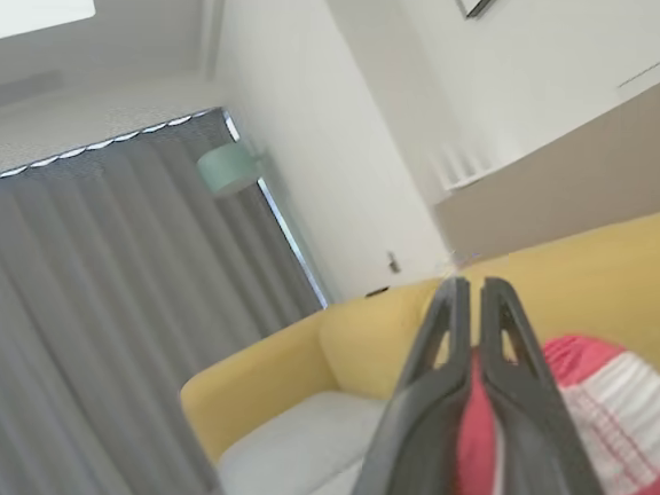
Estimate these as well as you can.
1. What's the difference between how far the spot at pixel (84, 324) is and how far the spot at pixel (426, 248) is from the camera? Reply in plain English.
That's about 1.40 m.
2. please estimate depth for the spot at pixel (221, 456)
Reply in plain English.
Maybe 2.47 m.
3. From the camera, how far is the spot at pixel (110, 167)? Reply in plain English.
3.60 m.
4. Please tell me the depth of the spot at pixel (136, 224) as seen from the camera. Reply in plain English.
It's roughly 3.55 m from the lens.
5. Okay, the spot at pixel (358, 276) versus the spot at pixel (280, 456): which one's closer to the camera? Reply in plain English.
The spot at pixel (280, 456) sits closer.
6. Distance between the spot at pixel (358, 276) and the spot at pixel (280, 456) please
Reply in plain English.
Just about 1.11 m.
